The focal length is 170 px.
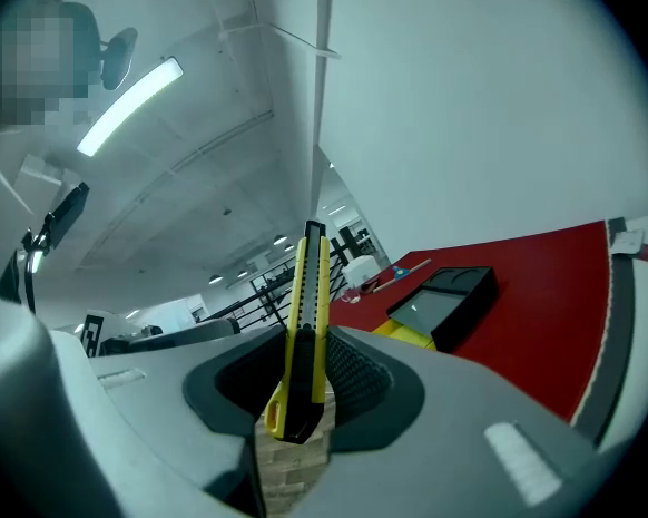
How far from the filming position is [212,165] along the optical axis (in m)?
2.517

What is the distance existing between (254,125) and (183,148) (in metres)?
1.247

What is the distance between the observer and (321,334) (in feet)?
0.363

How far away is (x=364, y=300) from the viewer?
0.901 metres

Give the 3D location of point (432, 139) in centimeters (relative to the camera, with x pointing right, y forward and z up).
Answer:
(48.5, 57.4, 51.2)

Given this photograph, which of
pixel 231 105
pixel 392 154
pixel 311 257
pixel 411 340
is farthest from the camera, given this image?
pixel 231 105

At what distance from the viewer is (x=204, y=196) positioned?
3129mm

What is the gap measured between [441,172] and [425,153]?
0.116m

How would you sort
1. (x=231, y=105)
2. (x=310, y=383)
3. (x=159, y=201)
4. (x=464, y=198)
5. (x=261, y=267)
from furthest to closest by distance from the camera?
(x=261, y=267), (x=159, y=201), (x=231, y=105), (x=464, y=198), (x=310, y=383)

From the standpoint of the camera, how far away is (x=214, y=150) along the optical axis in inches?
88.76

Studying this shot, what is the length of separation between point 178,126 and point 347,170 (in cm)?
248.4

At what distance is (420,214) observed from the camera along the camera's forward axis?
0.947 meters

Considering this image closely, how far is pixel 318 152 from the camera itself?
6.006 feet

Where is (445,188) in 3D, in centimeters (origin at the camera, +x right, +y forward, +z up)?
(58.6, 67.5, 32.5)

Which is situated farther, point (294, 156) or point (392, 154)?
point (294, 156)

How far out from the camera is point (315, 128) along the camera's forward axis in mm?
1390

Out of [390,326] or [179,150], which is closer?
[390,326]

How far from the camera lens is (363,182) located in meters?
1.323

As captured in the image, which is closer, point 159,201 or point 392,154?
point 392,154

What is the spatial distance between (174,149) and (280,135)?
5.917 feet

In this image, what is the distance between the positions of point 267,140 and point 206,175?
1405 mm

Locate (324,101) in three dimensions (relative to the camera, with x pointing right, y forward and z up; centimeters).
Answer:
(2.5, 103.5, 124.8)

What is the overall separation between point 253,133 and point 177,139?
1284mm
